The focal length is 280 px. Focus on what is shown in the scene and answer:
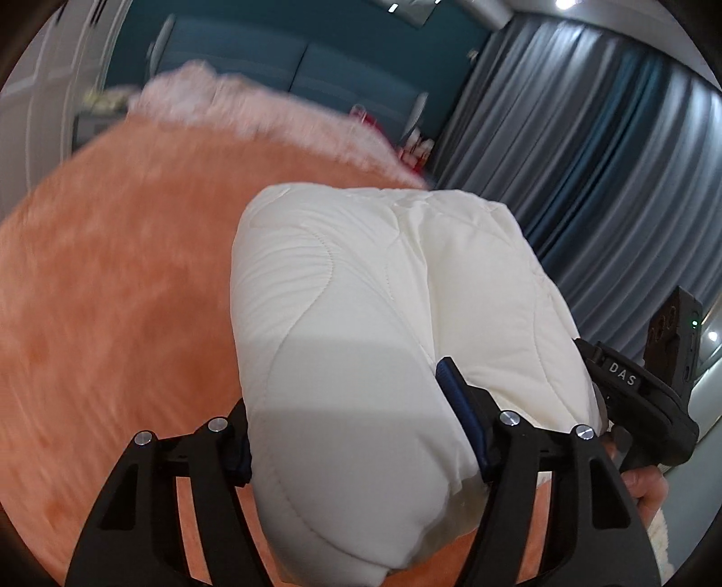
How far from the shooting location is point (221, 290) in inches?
15.12

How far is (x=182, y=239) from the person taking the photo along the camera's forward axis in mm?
417

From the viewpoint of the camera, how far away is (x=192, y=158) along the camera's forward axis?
0.662 meters

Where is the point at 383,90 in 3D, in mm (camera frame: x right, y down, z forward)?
(160, -1425, 1579)

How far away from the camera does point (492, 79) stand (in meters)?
1.504

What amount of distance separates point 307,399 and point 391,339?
34mm

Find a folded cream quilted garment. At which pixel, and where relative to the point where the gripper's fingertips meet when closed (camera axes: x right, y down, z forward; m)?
(361, 316), offset (0.000, -0.027, -0.036)

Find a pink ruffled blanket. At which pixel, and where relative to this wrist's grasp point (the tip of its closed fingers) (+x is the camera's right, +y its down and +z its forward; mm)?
(253, 108), offset (-511, -910, 907)

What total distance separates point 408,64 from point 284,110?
115.2 centimetres

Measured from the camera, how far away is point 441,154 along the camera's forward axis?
2.066 metres

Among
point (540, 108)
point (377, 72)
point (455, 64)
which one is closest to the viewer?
point (540, 108)

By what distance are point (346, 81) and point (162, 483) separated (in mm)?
1991

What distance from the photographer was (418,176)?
61.37 inches

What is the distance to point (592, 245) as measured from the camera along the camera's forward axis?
1.026 metres

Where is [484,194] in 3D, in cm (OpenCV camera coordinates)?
(85.0, -67.1, 169.7)

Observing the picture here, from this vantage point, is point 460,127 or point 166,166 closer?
point 166,166

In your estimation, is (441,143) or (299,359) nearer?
(299,359)

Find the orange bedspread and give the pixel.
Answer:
(113, 294)

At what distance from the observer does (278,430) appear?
0.069 m

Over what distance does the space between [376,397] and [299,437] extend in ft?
0.081
